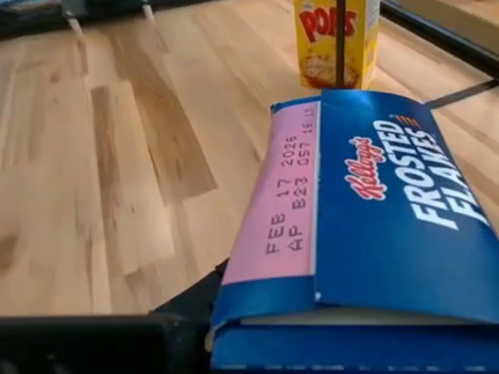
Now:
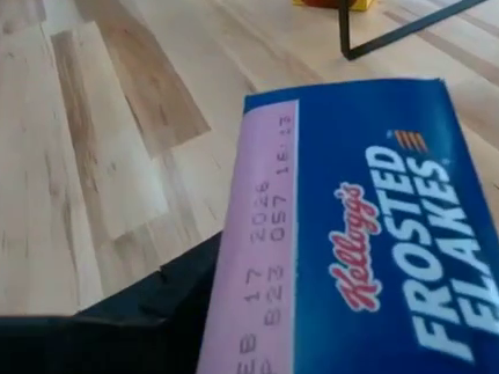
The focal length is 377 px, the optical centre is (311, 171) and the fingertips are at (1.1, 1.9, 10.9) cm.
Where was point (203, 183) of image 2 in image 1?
[206, 234]
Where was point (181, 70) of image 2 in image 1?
[197, 131]
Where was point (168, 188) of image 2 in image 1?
[176, 233]
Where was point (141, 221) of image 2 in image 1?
[151, 260]
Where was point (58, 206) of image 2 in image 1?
[82, 240]
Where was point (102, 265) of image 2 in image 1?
[114, 296]
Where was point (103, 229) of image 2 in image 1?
[118, 264]
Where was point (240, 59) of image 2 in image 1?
[249, 127]
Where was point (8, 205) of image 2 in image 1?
[39, 236]
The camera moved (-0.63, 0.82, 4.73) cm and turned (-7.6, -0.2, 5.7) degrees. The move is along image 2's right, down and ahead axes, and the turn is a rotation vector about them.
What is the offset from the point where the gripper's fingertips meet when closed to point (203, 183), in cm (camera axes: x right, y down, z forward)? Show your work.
Same point in image 1: (206, 234)
Lens distortion: small
Corrected for the turn = (206, 234) rotated by (7.6, 0.2, -5.7) degrees = (213, 193)
Disparity in x = 213 − 203 = 10 px
Pixels from centre = 213 − 311 = -98 px
Depth = (focal length × move right − pixels from centre × move ahead) ÷ disparity = (377 × (-0.63) − (-98) × 4.73) ÷ 10 = (-237.51 − (-463.54)) ÷ 10 = 226.03 ÷ 10 = 22.6 cm
Right of the camera = (x − centre x) × depth ÷ focal length = (203 − 311) × 22.6 ÷ 377 = -6.5 cm
Down from the camera = (y − centre y) × depth ÷ focal length = (183 − 171) × 22.6 ÷ 377 = 0.7 cm
From the fingertips = (right, down, depth) − fingertips = (-6.5, 0.7, 22.6) − (1.1, 1.9, 10.9) = (-7.6, -1.2, 11.7) cm
Between the fingers? no
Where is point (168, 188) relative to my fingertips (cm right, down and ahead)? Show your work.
Same point in image 1: (176, 233)
Lens distortion: small
Corrected for the turn = (176, 233) rotated by (7.6, 0.2, -5.7) degrees = (184, 195)
Disparity in x = 184 − 168 = 16 px
Pixels from centre = 184 − 311 = -127 px
Depth = (focal length × move right − pixels from centre × move ahead) ÷ disparity = (377 × (-0.63) − (-127) × 4.73) ÷ 16 = (-237.51 − (-600.71)) ÷ 16 = 363.2 ÷ 16 = 22.7 cm
Right of the camera = (x − centre x) × depth ÷ focal length = (168 − 311) × 22.7 ÷ 377 = -8.6 cm
Down from the camera = (y − centre y) × depth ÷ focal length = (188 − 171) × 22.7 ÷ 377 = 1.0 cm
From the fingertips = (right, down, depth) − fingertips = (-8.6, 1.0, 22.7) − (1.1, 1.9, 10.9) = (-9.7, -0.9, 11.8) cm
Between the fingers? no
